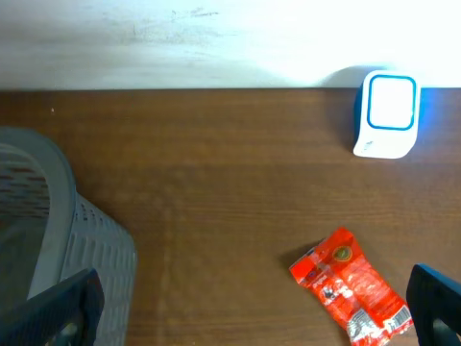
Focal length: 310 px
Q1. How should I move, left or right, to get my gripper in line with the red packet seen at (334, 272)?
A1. Right

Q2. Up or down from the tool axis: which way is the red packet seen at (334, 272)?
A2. Down

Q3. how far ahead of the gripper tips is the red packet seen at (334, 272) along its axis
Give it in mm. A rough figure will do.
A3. ~274 mm

